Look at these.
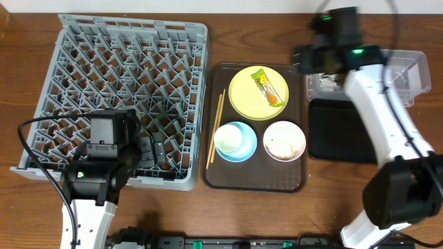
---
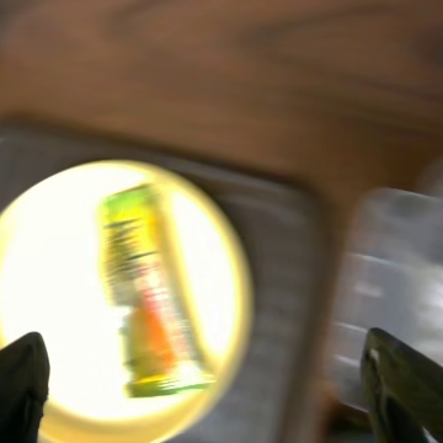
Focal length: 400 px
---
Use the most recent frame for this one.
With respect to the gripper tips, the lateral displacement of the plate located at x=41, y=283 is 0.112 m left.
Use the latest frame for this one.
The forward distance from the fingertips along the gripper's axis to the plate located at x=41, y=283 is 0.167 m.
